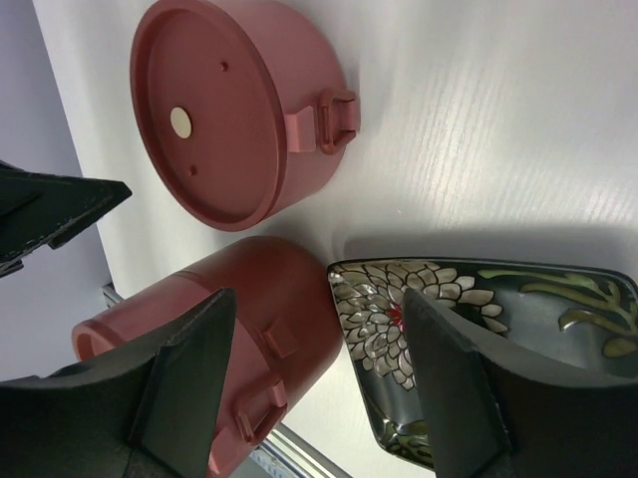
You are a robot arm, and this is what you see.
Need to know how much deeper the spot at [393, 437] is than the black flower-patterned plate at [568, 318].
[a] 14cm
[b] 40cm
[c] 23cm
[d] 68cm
[a]
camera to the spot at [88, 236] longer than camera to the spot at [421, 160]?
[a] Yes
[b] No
[a]
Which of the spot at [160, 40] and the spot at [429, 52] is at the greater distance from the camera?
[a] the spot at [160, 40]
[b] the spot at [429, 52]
[a]
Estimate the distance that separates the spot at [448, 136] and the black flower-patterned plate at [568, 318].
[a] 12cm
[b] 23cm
[a]
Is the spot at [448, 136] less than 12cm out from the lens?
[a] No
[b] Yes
[a]
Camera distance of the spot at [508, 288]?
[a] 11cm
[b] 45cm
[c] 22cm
[c]
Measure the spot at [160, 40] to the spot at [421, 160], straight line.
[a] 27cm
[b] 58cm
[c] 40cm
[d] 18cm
[d]
